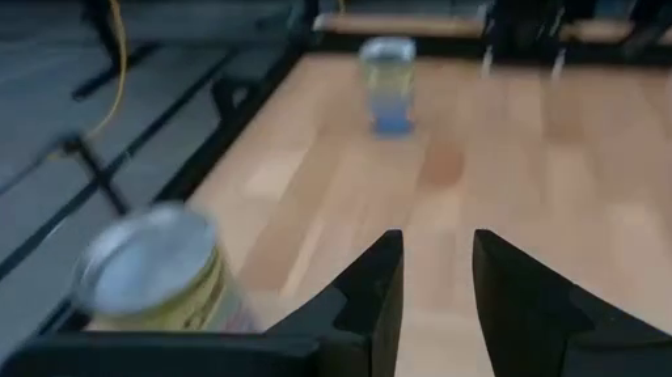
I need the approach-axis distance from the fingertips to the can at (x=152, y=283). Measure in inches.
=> 2.9 inches
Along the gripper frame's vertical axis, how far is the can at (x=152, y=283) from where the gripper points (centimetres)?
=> down: 6.4 centimetres
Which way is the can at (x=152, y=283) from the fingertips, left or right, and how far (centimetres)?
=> left: 12.8 centimetres
